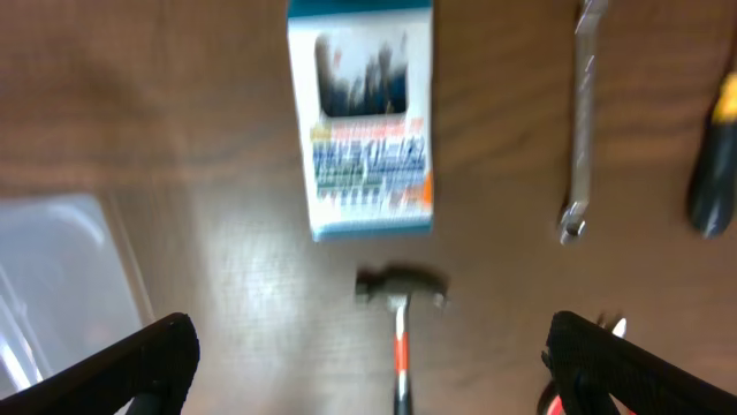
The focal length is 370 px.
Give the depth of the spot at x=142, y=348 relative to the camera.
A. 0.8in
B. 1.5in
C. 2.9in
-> C. 2.9in
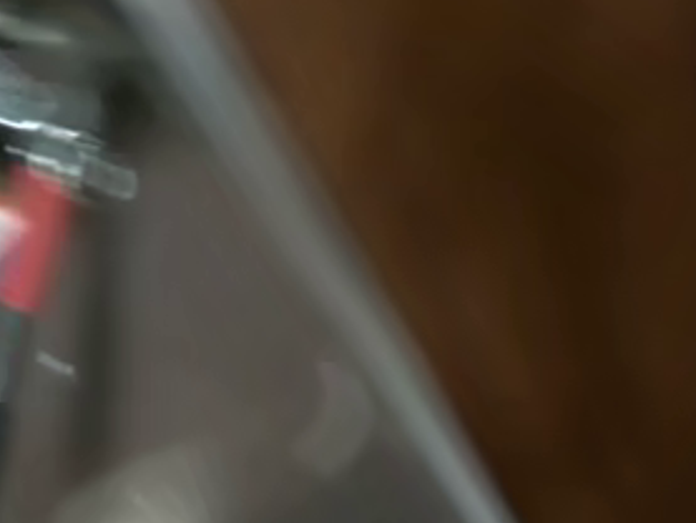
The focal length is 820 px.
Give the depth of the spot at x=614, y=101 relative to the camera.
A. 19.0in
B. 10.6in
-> B. 10.6in
